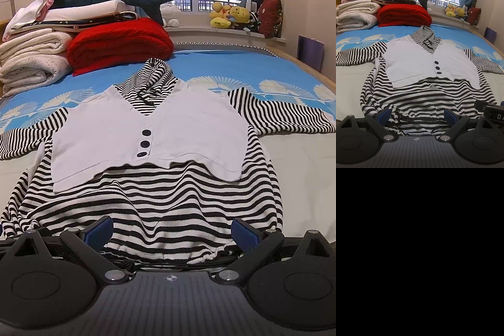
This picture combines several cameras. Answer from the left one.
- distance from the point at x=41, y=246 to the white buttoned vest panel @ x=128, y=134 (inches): 16
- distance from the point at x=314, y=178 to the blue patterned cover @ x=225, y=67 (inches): 28
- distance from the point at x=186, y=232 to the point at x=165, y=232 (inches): 1
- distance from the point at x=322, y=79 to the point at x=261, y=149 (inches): 34
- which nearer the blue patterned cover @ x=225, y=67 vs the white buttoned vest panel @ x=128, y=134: white buttoned vest panel
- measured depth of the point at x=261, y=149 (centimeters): 35
